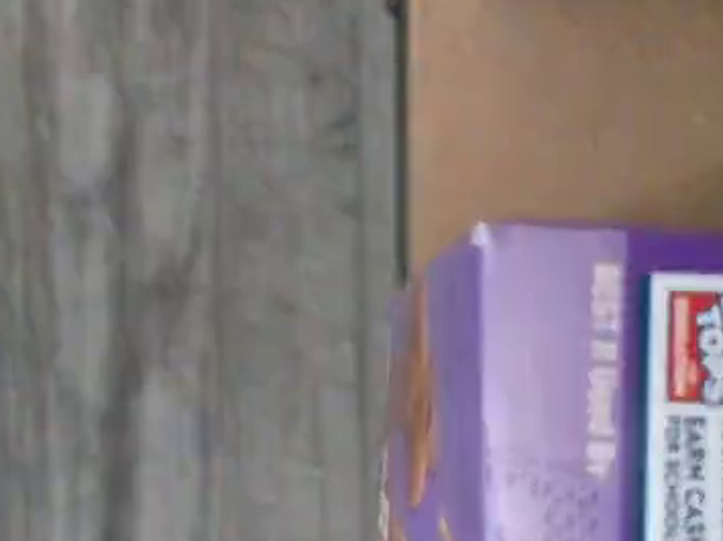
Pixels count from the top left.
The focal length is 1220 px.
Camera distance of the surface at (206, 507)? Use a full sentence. In this image, the depth of the surface at (206, 507) is roughly 0.397 metres.
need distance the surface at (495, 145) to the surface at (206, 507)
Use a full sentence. The 3D distance between the surface at (495, 145) and the surface at (206, 507) comes to 0.155 metres.
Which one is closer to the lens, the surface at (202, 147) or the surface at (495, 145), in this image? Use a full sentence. Between the surface at (202, 147) and the surface at (495, 145), the lens is nearest to the surface at (495, 145).
